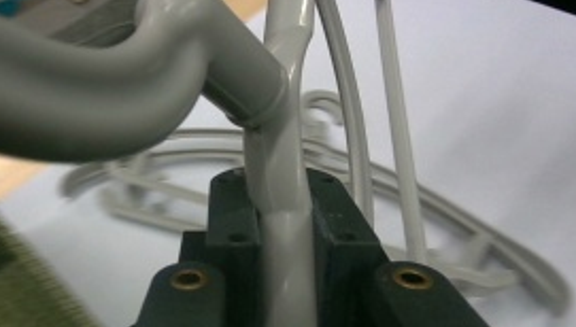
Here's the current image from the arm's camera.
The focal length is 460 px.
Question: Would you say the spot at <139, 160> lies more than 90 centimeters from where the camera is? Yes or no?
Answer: no

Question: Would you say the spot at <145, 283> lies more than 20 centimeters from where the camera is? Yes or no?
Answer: yes

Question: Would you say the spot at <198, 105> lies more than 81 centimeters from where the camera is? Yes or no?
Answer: no

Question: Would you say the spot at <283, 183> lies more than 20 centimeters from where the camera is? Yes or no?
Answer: no

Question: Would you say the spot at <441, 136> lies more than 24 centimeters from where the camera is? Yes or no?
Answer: yes

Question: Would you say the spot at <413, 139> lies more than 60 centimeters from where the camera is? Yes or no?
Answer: no

